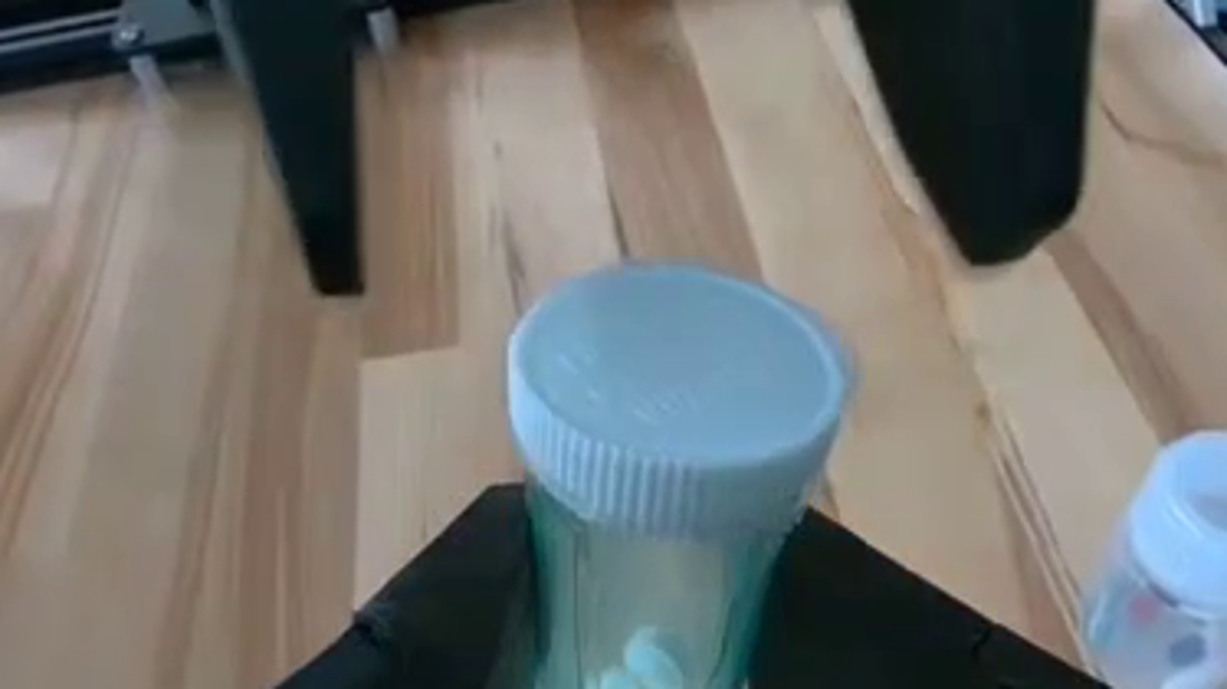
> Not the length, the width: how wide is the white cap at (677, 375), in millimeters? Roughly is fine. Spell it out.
Twenty-seven millimetres.
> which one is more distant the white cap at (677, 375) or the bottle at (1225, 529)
The bottle.
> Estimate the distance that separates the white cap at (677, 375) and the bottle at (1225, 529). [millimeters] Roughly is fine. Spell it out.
One hundred seventy-five millimetres.
